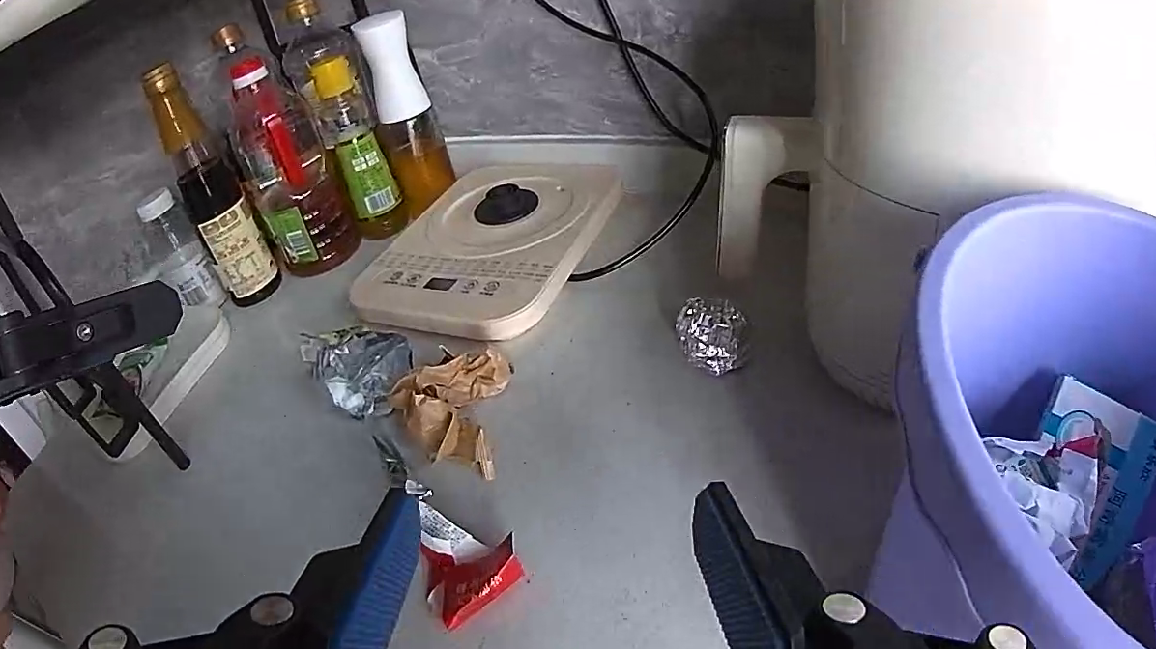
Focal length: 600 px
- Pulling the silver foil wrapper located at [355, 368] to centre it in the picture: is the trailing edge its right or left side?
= left
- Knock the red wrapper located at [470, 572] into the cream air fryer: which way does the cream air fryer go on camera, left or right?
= right
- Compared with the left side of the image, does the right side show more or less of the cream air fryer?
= more
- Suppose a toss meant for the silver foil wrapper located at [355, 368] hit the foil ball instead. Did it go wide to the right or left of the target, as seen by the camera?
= right
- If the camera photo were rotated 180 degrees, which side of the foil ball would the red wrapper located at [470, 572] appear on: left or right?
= right
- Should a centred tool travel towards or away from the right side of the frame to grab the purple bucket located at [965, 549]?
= towards
